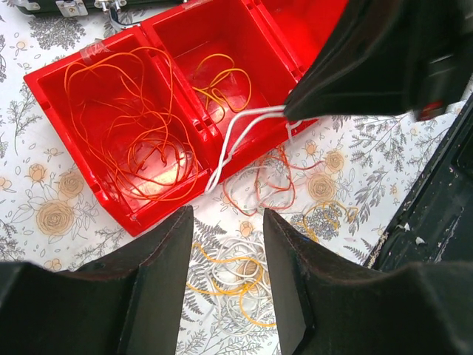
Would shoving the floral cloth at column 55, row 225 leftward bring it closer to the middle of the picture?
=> no
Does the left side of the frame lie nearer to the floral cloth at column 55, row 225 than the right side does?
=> yes
